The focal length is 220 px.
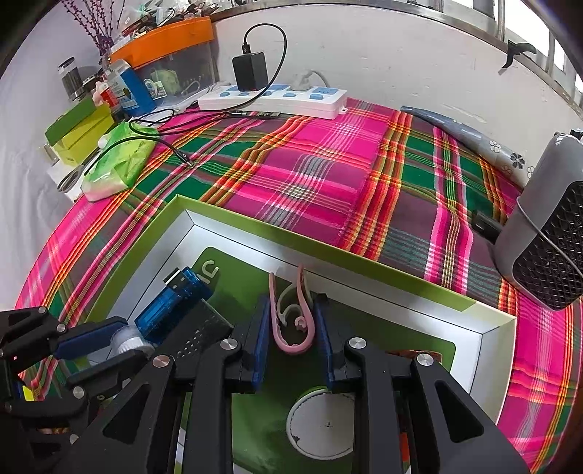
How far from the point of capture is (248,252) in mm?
151

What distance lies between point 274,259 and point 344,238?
52 mm

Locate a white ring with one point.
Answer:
[320,425]

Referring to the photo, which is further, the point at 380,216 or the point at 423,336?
the point at 380,216

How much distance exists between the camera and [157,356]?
0.07 meters

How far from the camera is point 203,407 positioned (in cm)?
4.8

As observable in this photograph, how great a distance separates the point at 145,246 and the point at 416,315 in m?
0.18

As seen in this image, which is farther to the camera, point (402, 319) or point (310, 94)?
point (310, 94)

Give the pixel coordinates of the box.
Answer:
(484, 324)

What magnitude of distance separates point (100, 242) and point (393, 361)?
27.1cm

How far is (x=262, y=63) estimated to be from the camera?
0.878 feet

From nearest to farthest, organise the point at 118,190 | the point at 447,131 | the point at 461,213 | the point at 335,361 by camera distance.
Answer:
the point at 335,361, the point at 461,213, the point at 118,190, the point at 447,131

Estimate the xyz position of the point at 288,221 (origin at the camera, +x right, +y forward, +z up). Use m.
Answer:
(-0.001, 0.168, 0.018)

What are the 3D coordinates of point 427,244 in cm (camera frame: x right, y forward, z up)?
(10.3, 14.6, 0.0)

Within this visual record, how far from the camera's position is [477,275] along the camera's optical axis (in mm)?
125

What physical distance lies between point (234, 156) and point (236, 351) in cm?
19.9

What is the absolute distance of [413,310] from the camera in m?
0.12

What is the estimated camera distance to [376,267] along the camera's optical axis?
0.10 m

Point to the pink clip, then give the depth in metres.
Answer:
(308, 328), 0.107 metres

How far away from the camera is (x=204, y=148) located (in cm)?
24.5
